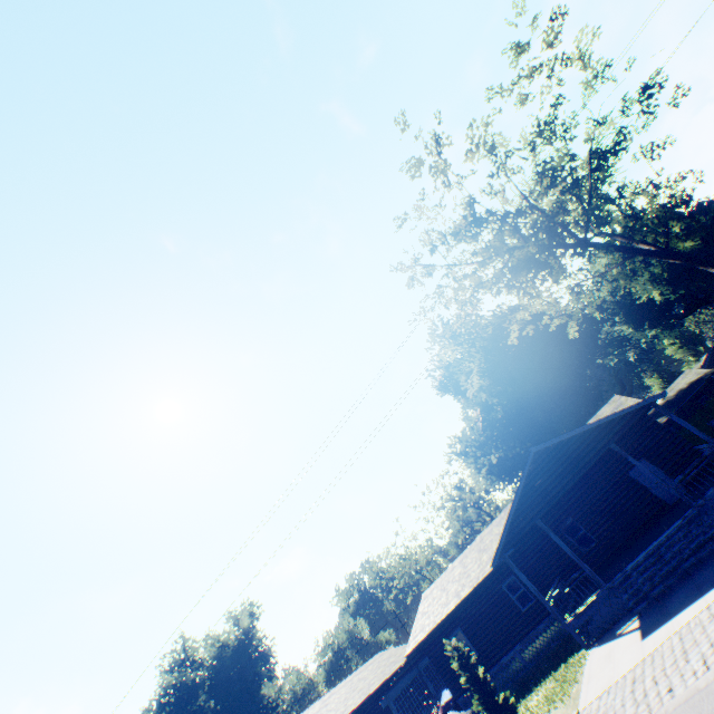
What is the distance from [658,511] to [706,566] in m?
7.09

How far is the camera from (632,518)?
18625mm

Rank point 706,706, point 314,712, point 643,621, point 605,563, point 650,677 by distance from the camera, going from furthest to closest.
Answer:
point 314,712
point 605,563
point 643,621
point 650,677
point 706,706

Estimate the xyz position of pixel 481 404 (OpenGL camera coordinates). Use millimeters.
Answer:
(13709, -5225, -39344)

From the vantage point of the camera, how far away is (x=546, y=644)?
70.9 ft

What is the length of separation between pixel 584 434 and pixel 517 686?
1438cm

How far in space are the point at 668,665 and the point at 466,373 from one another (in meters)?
34.1

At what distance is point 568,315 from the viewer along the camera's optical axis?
4722 centimetres

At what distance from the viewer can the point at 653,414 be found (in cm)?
4556

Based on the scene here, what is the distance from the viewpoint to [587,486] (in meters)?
20.6

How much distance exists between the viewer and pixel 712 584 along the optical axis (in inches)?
439

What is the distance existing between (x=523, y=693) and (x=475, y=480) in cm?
3106

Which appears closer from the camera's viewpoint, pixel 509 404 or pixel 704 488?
pixel 704 488

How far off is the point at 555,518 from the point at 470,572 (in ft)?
22.5

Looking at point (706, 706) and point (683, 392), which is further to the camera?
point (683, 392)

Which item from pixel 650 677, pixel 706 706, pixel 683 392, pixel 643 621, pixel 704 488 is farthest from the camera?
pixel 683 392

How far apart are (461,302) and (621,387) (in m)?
71.6

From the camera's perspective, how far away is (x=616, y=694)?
10.2 metres

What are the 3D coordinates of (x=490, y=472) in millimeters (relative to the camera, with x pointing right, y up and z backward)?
(17190, -14888, -46031)

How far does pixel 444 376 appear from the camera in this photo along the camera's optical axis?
50.7 meters

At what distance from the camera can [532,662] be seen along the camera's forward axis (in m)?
20.2

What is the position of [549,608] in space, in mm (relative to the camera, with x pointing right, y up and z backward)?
(8785, -11484, -16297)

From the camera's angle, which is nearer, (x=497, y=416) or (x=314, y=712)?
(x=314, y=712)
